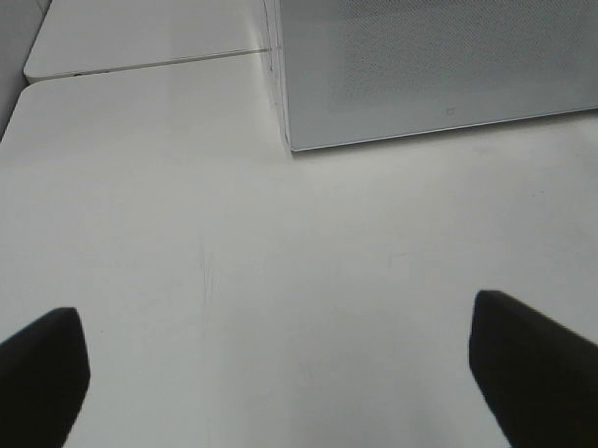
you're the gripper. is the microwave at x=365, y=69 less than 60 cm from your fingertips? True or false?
true
